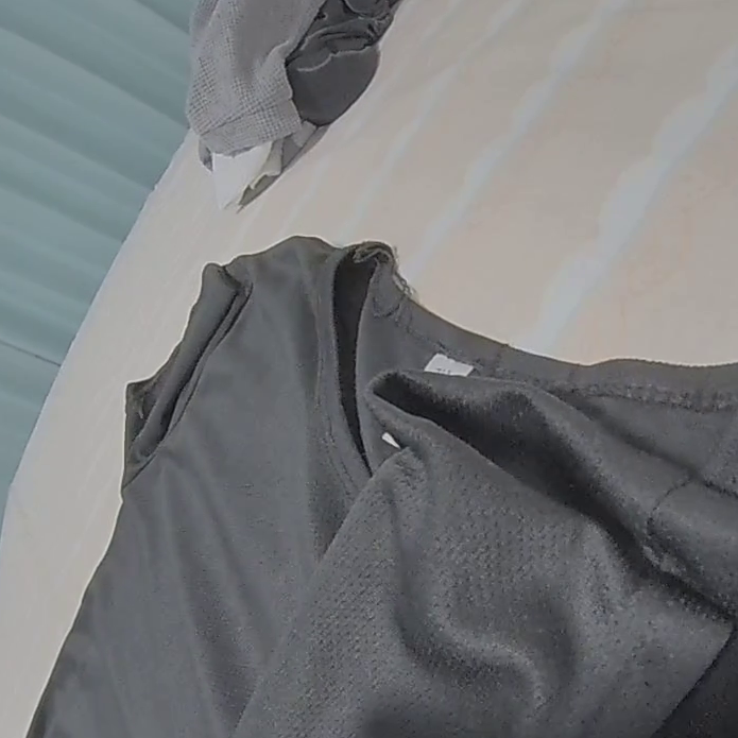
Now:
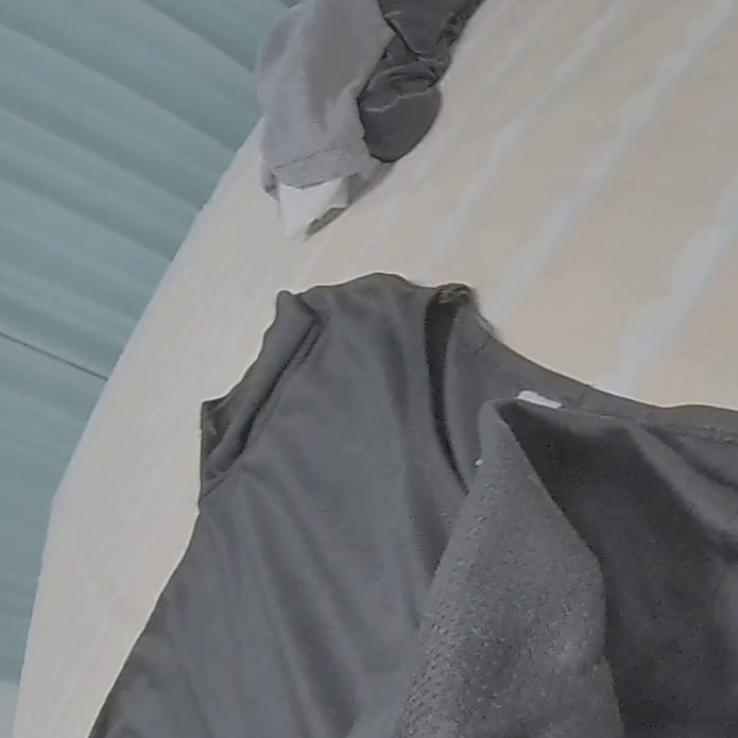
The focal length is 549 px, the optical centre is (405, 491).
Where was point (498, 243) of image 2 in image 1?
[421, 197]
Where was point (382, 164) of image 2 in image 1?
[316, 127]
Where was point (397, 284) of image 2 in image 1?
[313, 246]
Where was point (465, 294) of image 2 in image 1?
[382, 253]
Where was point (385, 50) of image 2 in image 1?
[321, 9]
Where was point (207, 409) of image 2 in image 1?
[134, 391]
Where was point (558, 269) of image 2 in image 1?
[479, 219]
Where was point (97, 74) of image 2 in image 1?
[50, 54]
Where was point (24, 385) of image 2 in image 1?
out of view
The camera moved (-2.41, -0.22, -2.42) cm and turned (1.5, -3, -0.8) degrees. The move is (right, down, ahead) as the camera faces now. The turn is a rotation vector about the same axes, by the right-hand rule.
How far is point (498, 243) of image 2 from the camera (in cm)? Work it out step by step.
Match in image 1: (421, 197)
Lens distortion: too large to triangulate
Depth by eye ≈ 24.0 cm
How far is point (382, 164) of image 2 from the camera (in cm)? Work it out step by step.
Match in image 1: (316, 127)
Lens distortion: too large to triangulate
Depth by eye ≈ 38.2 cm
